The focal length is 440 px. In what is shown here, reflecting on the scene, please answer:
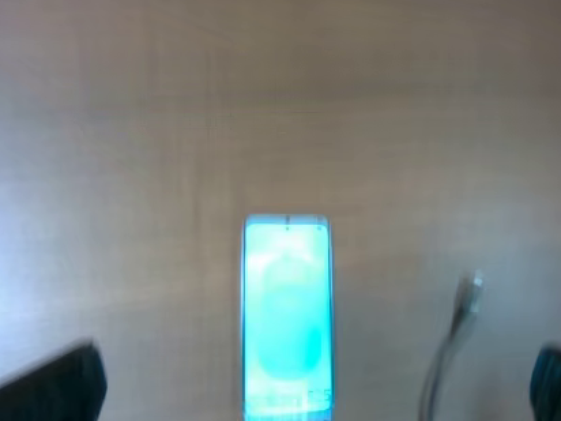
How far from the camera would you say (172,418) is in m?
0.32

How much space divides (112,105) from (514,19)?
0.40 metres

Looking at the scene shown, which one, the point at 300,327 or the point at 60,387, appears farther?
the point at 300,327

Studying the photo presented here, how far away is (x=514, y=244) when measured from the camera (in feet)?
1.29

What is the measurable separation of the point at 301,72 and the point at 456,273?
0.22m

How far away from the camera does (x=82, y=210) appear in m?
0.33

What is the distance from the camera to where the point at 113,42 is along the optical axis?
13.94 inches

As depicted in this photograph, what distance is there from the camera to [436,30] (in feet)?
1.35

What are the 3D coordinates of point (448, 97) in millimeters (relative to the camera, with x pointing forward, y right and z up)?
(404, 160, 107)

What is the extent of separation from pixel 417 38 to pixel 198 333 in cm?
32.5

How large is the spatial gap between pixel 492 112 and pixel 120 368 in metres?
0.39

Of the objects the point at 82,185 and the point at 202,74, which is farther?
the point at 202,74

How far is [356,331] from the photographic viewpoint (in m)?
0.35

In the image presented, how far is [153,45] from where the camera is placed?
0.36m

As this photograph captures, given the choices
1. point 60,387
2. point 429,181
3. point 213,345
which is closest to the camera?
point 60,387

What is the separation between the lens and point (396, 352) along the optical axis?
35.9 centimetres

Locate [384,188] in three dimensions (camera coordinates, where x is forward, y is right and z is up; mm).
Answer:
(378, 91, 19)

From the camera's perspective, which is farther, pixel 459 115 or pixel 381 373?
pixel 459 115

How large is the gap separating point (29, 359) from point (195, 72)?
0.24 metres

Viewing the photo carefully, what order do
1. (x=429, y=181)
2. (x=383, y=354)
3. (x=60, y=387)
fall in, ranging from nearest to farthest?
(x=60, y=387)
(x=383, y=354)
(x=429, y=181)

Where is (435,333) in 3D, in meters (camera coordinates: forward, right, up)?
(0.367, 0.133, -0.105)

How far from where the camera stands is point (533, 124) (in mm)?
418

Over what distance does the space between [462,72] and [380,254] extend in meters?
0.20
